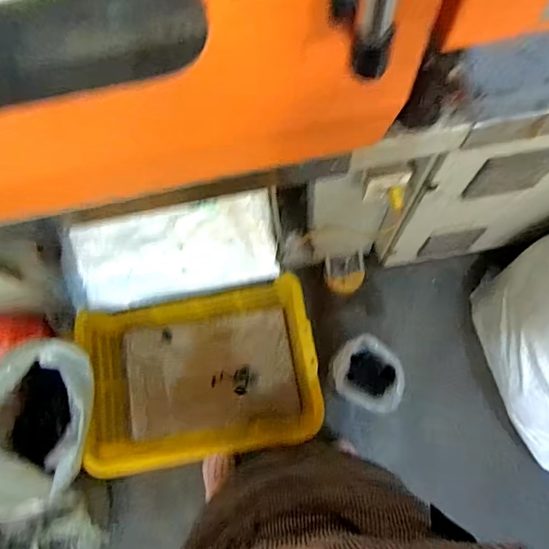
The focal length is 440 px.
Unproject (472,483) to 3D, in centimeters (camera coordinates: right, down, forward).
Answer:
(58.0, 61.1, 127.1)

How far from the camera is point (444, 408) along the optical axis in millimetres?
1319

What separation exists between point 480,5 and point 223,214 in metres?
0.718

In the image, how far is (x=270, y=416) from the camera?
126.5cm

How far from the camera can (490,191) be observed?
2.706ft

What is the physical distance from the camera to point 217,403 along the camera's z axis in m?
1.277

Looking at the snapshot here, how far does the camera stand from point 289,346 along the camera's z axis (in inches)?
51.73

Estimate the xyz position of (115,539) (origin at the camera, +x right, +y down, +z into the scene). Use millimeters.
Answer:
(-445, 743, 1224)

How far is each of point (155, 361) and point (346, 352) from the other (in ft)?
1.924

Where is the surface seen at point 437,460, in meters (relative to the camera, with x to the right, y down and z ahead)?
(0.490, 0.562, 1.310)

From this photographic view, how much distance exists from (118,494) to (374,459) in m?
0.749

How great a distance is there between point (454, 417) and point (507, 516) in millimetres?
280

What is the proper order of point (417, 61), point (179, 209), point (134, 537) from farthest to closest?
point (134, 537) → point (179, 209) → point (417, 61)

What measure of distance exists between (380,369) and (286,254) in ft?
1.386

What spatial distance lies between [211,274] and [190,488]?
27.21 inches

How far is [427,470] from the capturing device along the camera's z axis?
1315 mm

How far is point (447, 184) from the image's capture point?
3.296 feet

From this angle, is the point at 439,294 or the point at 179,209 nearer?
the point at 179,209

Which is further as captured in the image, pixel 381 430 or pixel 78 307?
pixel 381 430

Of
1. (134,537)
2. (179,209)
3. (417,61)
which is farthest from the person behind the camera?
(134,537)

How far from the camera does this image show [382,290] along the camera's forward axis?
1342 millimetres

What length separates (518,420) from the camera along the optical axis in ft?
3.797

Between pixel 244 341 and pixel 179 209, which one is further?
pixel 244 341
